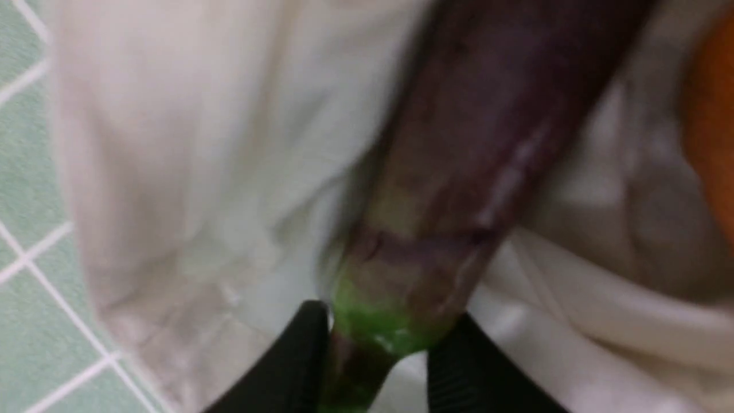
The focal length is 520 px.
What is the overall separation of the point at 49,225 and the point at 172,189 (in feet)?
0.15

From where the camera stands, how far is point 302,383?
83mm

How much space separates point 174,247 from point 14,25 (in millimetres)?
75

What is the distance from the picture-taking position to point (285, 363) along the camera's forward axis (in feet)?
0.29

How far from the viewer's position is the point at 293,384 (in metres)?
0.08

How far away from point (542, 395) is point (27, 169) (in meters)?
0.15

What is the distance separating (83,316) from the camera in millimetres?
158

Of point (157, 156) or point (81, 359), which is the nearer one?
point (157, 156)

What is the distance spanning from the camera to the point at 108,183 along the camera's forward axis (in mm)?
136

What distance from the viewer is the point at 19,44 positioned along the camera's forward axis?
142 millimetres

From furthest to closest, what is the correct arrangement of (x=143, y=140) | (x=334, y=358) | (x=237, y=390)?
(x=143, y=140), (x=334, y=358), (x=237, y=390)

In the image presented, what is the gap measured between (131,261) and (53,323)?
1.62 inches

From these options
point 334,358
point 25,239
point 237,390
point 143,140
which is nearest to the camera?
point 237,390

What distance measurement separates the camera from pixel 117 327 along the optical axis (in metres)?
0.15

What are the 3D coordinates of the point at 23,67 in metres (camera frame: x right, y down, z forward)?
(-0.095, -0.040, 0.143)

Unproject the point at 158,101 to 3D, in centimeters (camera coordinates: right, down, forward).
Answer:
(-5.3, -2.8, 13.1)

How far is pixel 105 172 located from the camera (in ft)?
0.44

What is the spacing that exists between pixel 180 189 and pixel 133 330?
0.04m

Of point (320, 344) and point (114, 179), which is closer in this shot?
point (320, 344)

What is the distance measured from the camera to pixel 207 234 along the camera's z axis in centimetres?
13.9

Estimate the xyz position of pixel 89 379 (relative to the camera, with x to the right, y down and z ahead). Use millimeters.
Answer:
(-87, 52, 163)

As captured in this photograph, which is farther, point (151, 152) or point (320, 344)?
point (151, 152)
